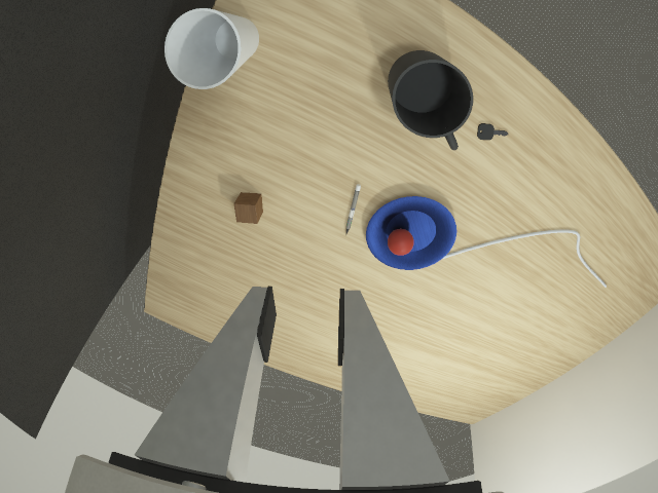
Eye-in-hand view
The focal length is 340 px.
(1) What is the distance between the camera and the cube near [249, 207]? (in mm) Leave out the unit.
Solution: 503
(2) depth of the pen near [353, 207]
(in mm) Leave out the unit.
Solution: 516
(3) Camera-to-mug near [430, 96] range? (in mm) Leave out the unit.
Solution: 396
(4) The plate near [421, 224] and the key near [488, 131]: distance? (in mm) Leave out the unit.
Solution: 182
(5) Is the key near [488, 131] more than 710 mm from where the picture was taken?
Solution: no
